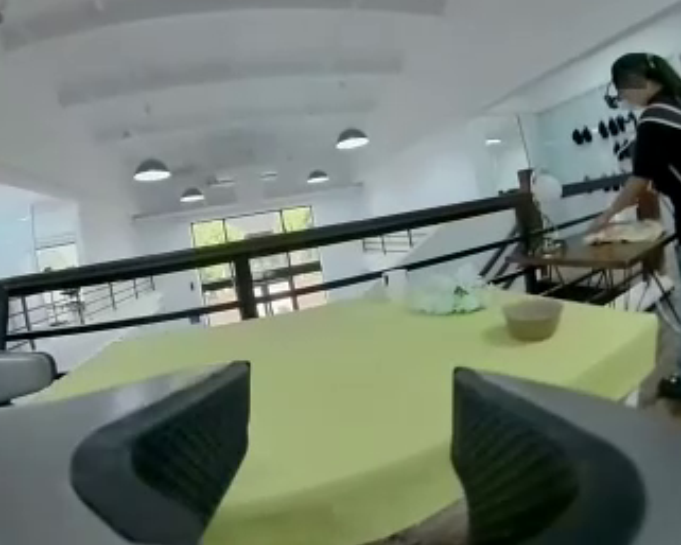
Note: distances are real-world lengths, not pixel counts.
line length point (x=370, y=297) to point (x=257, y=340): 0.404 m
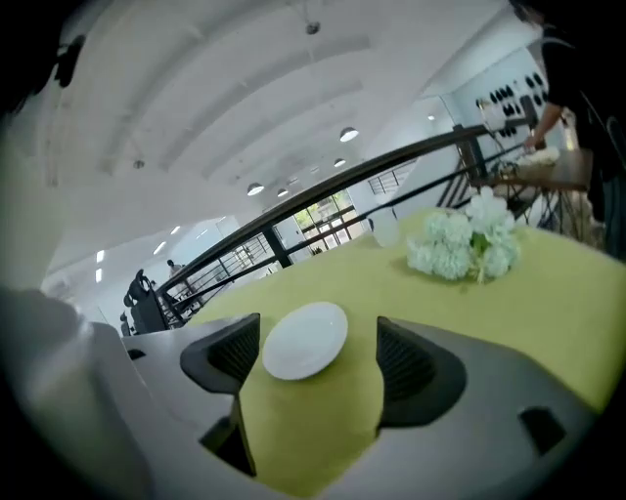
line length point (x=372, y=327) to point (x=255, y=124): 4.384 m
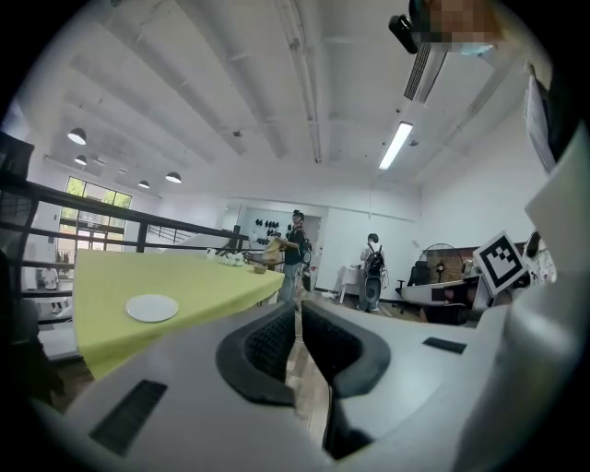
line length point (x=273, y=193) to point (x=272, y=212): 1.964 m
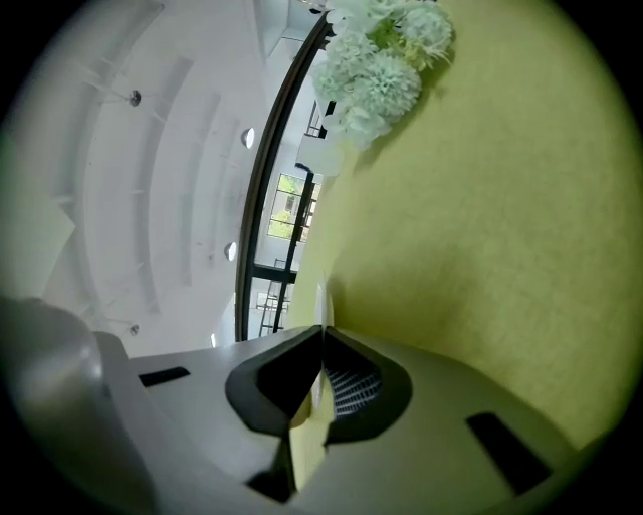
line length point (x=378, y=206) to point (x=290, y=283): 0.651 m
